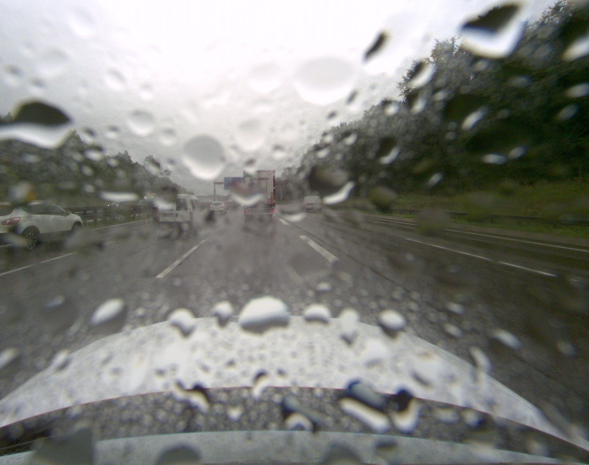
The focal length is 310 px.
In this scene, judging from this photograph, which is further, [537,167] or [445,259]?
[537,167]

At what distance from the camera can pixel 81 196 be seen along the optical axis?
68.0m

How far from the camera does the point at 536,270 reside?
7372mm

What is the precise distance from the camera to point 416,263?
7883 millimetres

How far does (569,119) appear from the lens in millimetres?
24722

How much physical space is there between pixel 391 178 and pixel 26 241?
5830cm

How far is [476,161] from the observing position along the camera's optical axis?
103 ft

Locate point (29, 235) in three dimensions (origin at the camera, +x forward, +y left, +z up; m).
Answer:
(8.83, 8.38, -0.15)

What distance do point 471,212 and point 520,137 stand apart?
11.7 meters

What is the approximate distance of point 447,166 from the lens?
46523mm

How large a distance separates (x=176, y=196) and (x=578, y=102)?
23.6 metres

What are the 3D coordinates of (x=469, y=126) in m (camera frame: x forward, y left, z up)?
(32.98, -17.22, 10.67)

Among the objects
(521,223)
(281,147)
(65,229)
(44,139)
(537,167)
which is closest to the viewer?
(65,229)

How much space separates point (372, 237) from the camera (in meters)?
13.0

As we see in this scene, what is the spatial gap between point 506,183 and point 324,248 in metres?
25.4

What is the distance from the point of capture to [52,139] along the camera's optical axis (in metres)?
66.1

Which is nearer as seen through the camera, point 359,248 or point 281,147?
point 359,248

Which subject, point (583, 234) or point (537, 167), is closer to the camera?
point (583, 234)

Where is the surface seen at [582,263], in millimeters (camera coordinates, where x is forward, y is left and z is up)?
(8197, -6417, -629)

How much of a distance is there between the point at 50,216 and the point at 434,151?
4411 centimetres

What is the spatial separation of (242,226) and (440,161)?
30.0m

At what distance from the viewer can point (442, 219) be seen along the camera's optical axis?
25181 mm

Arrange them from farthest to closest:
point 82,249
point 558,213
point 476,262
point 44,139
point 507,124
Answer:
point 44,139
point 507,124
point 558,213
point 82,249
point 476,262
